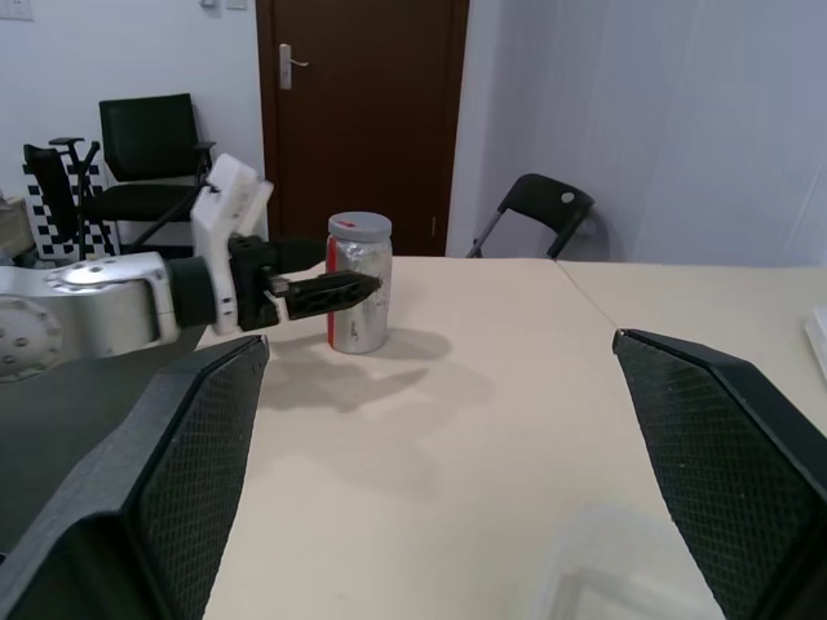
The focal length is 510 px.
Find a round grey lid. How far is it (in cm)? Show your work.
Position in the image: (366, 226)
Edge pixels: (328, 227), (390, 227)
Size in pixels = 390 - 328 = 62 px
Actual size ≈ 4.8 cm
Distance = focal length * actual size / size in pixels = 510 * 4.8 / 62 = 39.5 cm
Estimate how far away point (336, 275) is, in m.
0.371
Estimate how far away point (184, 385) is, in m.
0.073
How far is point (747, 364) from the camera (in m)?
0.075
